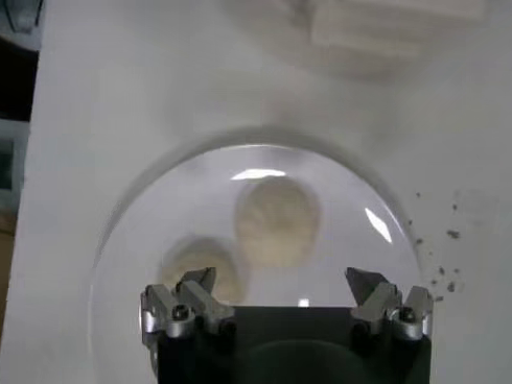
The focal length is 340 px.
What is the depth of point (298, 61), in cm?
36.3
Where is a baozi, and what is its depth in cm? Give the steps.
Position in the image: (277, 220)
Edges: (277, 177), (277, 266)
Apparent size = 266 - 177 = 89 px
Real size ≈ 8.8 cm
Distance = focal length * real size / apparent size = 340 * 8.8 / 89 = 33.6 cm
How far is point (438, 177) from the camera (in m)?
0.369
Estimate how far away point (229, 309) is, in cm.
15.7
